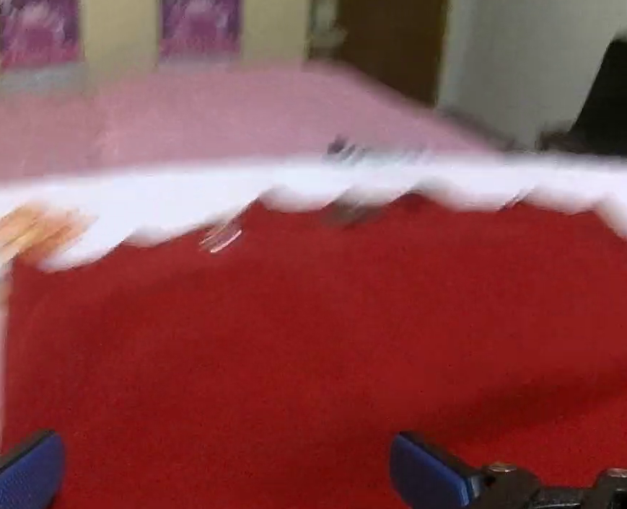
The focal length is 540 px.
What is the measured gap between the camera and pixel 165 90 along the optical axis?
1.59m

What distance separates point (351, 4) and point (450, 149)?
215.7 centimetres

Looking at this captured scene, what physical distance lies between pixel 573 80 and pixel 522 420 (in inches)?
117.48

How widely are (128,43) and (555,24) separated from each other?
2272 millimetres

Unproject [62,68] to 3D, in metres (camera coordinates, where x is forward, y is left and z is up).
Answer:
(2.190, 1.113, 0.892)

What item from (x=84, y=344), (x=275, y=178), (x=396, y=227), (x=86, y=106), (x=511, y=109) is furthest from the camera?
(x=511, y=109)

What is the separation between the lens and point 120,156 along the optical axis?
1.09m

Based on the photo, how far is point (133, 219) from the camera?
0.33 meters

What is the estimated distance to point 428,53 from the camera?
11.179 feet

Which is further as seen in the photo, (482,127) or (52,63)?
(482,127)

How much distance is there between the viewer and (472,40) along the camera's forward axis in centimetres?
333.0

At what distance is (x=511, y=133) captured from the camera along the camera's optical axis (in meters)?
3.17

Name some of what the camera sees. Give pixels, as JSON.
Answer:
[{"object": "red garment", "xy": [373, 371]}]

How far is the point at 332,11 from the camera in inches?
118.88

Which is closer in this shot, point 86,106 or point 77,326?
point 77,326

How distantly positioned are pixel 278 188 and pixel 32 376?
0.25 metres

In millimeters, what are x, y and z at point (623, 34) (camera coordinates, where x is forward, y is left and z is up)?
(2142, -1520, 1078)

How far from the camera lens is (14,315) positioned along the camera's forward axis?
0.22m
